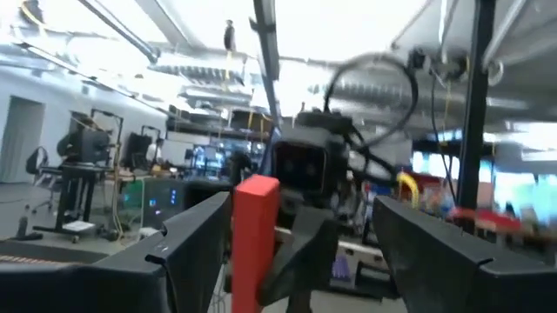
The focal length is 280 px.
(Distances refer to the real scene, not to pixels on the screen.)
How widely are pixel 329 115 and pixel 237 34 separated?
12.530ft

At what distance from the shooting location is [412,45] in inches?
140.41

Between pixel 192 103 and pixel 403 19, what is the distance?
11.229ft

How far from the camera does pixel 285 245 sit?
17.4 centimetres

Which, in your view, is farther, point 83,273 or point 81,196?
point 81,196

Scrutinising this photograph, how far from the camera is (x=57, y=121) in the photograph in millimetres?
4492

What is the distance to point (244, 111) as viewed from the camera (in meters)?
4.937

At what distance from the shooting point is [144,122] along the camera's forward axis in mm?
4730

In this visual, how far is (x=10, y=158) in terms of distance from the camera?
445.3cm

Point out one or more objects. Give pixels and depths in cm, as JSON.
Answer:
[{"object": "block", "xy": [255, 235], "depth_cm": 13.4}]

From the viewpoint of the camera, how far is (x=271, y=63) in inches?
104.88

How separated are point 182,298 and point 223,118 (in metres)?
4.988

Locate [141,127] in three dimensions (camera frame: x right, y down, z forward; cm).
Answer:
(-233.7, -53.5, 470.6)

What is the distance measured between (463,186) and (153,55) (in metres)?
4.421

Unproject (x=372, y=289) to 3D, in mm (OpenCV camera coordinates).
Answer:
(69, 98, 210)

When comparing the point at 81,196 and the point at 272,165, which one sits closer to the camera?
the point at 272,165

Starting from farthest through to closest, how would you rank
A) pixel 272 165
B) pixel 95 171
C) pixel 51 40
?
pixel 51 40 > pixel 95 171 > pixel 272 165

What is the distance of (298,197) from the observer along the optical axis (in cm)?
23.2
